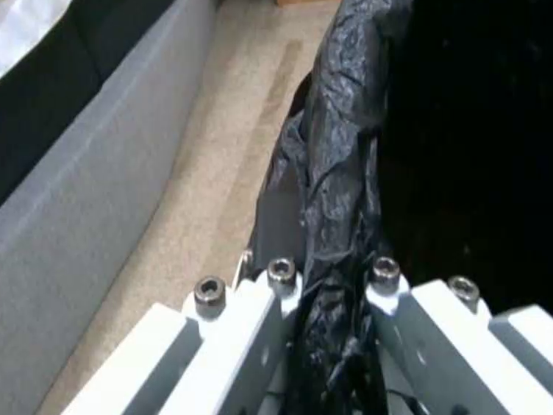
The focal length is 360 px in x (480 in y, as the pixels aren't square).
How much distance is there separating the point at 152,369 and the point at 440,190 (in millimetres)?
203

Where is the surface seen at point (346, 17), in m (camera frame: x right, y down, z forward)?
(0.025, -0.051, 0.126)

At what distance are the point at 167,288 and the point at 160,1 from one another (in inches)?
16.74

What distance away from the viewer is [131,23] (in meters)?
0.607

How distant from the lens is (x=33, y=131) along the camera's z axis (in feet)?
1.436

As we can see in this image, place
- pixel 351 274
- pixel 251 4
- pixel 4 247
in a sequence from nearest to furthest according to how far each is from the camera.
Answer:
pixel 351 274 < pixel 4 247 < pixel 251 4

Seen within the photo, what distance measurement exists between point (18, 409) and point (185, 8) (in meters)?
0.633

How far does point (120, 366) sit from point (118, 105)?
53.6 centimetres

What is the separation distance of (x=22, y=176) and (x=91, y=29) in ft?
0.629

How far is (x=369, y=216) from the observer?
0.345 feet

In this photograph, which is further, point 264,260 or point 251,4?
point 251,4

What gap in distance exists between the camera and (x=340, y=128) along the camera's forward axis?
11.3 centimetres

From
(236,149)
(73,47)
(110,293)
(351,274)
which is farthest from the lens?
(236,149)

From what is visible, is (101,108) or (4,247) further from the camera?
(101,108)

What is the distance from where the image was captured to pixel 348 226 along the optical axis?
103mm

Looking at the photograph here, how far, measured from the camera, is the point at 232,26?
108.0cm

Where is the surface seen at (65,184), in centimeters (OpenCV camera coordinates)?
(-27.0, -2.3, 45.4)

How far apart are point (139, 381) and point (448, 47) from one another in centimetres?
17.6

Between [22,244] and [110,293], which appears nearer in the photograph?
[22,244]

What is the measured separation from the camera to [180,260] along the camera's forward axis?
0.572 meters

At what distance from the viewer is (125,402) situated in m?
0.064

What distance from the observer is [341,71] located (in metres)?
0.119

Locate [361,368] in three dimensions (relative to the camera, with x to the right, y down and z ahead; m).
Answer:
(0.022, 0.031, 0.094)
